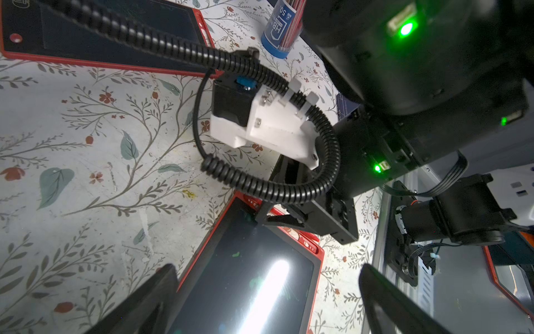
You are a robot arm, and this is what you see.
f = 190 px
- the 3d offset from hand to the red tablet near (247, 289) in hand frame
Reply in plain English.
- About 0.019 m to the left, 0.101 m down and 0.054 m forward.
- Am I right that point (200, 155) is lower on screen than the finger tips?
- No.
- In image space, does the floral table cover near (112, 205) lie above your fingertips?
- Yes.
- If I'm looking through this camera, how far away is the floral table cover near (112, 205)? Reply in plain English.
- Approximately 0.167 m.
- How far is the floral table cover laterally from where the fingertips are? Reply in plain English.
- From here, 0.138 m to the left.
